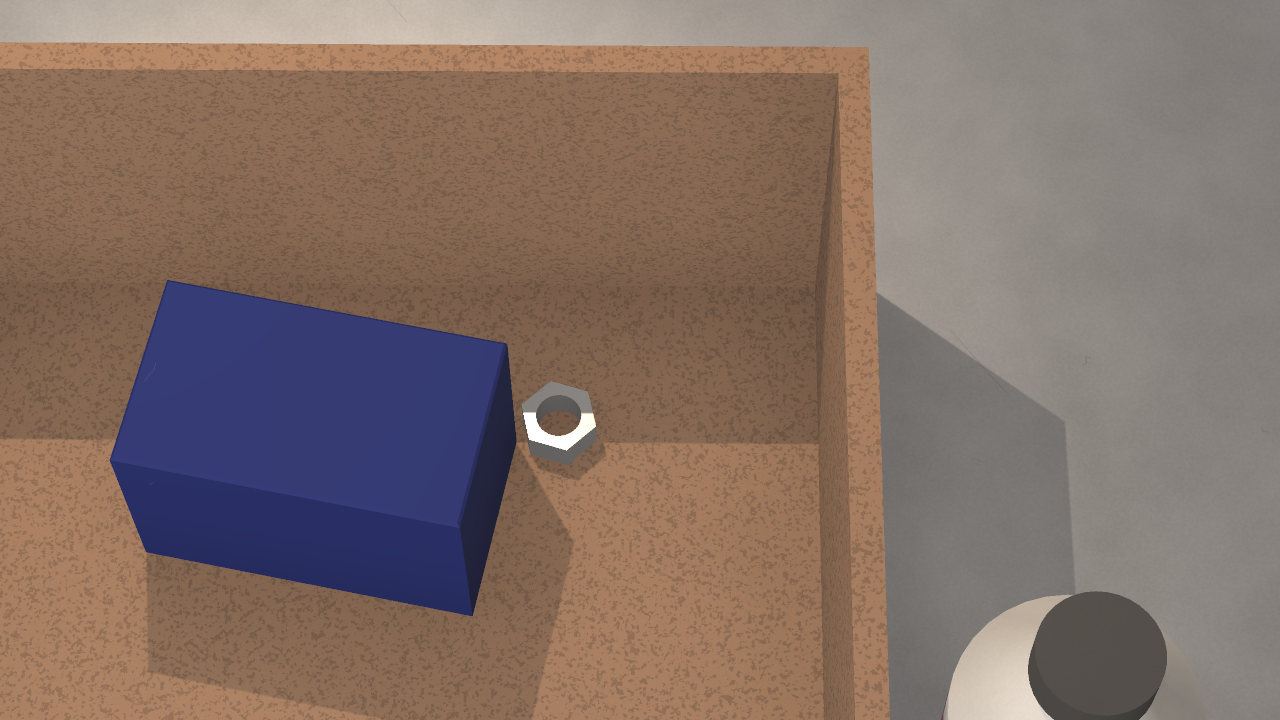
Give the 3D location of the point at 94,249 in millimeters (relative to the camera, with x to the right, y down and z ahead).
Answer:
(-156, -32, 840)

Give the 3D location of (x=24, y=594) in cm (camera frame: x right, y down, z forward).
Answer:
(-17.1, 6.5, 81.4)

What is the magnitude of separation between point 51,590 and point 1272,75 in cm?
39.4

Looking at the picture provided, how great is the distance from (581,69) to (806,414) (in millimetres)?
139

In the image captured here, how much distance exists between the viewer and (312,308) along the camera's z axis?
782 mm

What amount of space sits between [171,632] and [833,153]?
0.225 meters

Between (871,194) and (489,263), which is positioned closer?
(871,194)

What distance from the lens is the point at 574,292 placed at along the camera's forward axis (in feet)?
2.809

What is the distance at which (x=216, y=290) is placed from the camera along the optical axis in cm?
78.5

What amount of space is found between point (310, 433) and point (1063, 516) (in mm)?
216

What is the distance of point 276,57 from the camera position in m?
0.754

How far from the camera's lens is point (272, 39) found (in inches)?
35.39

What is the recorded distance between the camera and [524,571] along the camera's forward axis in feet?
2.680

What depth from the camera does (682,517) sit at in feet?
2.704

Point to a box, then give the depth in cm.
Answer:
(318, 446), 76.4 cm

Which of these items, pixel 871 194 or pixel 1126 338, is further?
pixel 1126 338

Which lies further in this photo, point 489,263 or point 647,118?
point 489,263

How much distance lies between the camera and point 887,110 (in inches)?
34.92
